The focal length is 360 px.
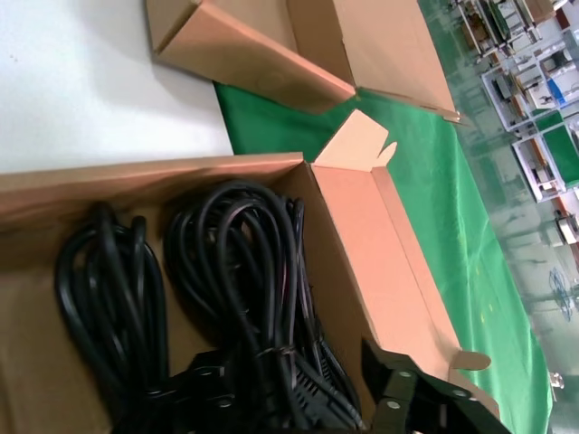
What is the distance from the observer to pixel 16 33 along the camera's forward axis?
184mm

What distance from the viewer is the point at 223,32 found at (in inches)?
8.81

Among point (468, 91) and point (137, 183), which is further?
point (468, 91)

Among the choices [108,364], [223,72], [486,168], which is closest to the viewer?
[108,364]

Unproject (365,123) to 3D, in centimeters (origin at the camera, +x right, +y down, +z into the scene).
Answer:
(6.0, -7.7, 28.6)

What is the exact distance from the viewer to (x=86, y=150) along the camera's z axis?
191mm

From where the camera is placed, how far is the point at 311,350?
0.20m

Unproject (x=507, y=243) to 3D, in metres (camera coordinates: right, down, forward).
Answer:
(1.858, 0.218, 3.026)

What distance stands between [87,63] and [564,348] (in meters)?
4.22

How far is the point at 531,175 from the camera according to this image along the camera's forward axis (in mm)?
4386

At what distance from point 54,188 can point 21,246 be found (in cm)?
4.1

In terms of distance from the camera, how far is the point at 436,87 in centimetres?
47.0

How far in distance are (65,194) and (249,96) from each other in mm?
191

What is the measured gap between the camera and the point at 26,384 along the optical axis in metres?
0.14

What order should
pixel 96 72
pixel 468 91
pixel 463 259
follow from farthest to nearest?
pixel 468 91 > pixel 463 259 > pixel 96 72

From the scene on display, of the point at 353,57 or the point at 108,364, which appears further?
the point at 353,57

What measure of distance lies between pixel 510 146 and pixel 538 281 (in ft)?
6.04

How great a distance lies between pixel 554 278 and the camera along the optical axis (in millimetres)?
3744

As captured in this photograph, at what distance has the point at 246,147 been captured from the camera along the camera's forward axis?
27.8cm

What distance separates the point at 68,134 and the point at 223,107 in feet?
0.40

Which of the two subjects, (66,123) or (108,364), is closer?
(108,364)

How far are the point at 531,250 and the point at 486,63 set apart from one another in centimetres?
269.2

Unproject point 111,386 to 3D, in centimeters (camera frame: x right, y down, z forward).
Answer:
(-7.5, 7.0, 14.6)
